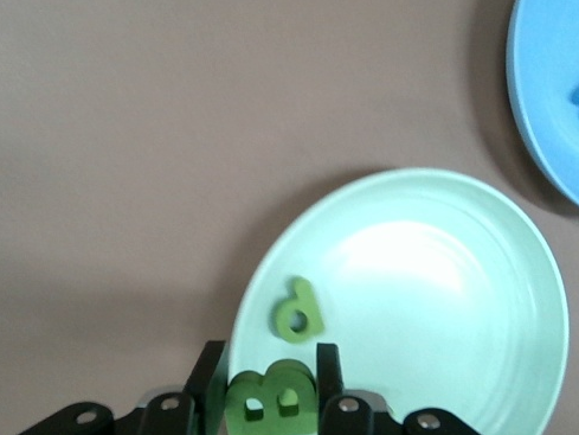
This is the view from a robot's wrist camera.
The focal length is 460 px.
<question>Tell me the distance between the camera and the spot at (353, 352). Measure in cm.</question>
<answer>Roughly 26.0 cm</answer>
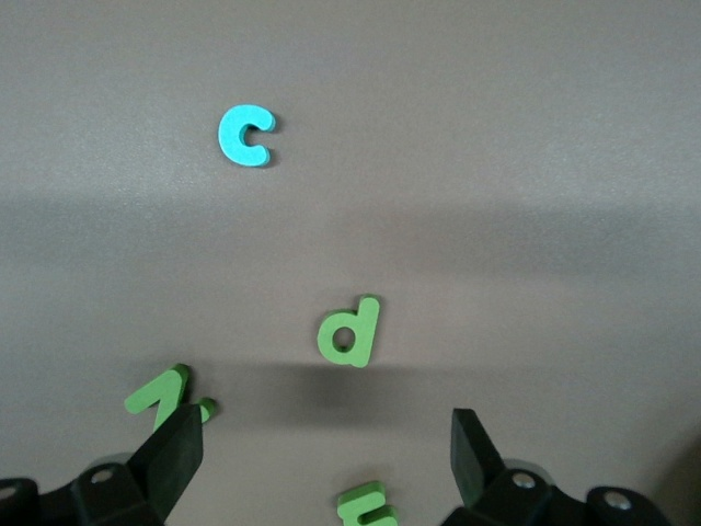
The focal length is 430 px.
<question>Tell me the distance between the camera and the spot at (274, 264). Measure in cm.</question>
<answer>Roughly 19.2 cm</answer>
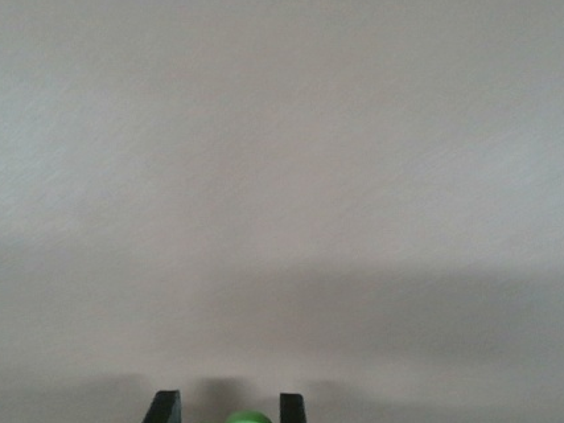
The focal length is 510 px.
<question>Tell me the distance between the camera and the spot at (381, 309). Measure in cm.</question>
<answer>Roughly 18.3 cm</answer>
